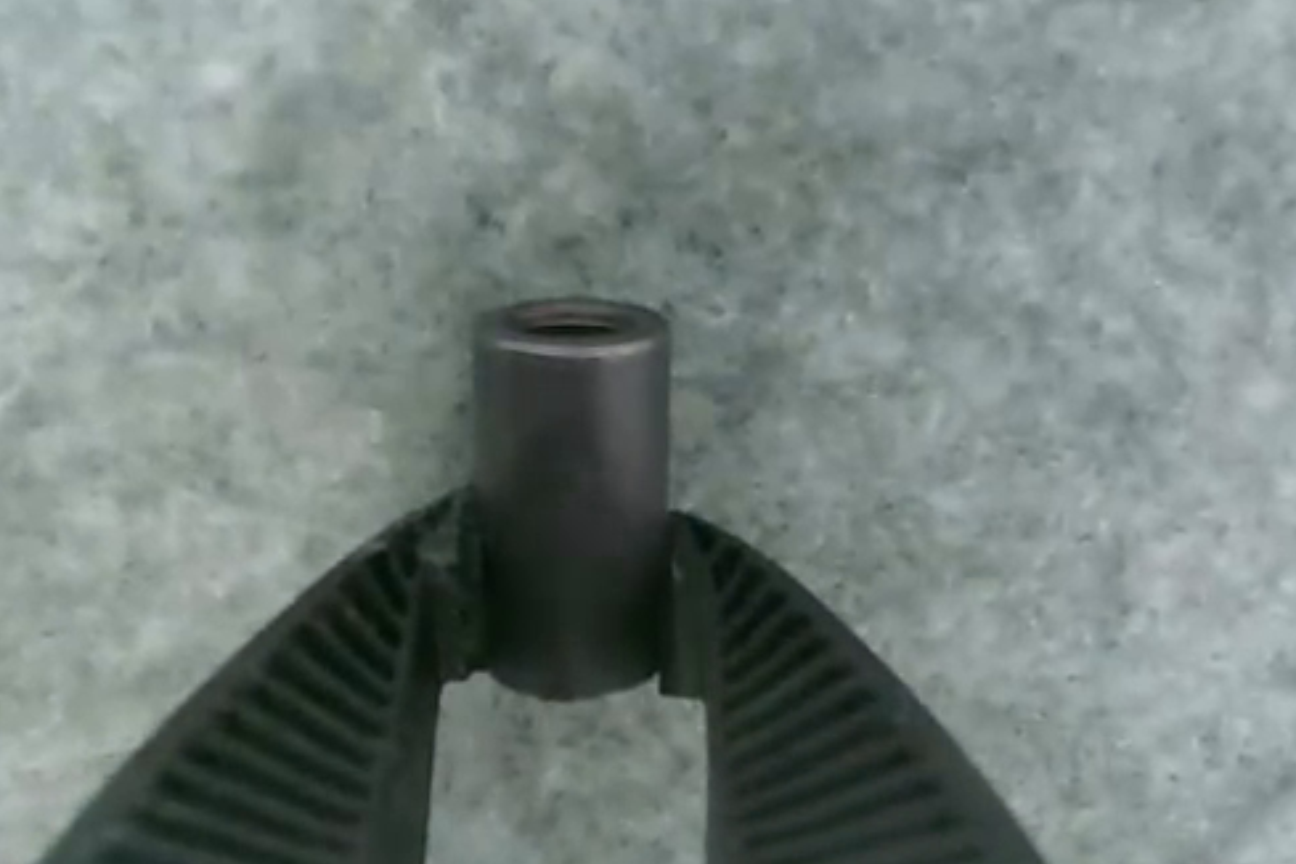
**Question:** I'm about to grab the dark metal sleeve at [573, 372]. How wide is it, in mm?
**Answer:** approximately 18 millimetres

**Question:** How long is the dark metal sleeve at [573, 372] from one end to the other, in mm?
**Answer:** approximately 38 millimetres

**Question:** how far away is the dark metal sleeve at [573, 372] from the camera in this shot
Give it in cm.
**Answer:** approximately 10.7 centimetres

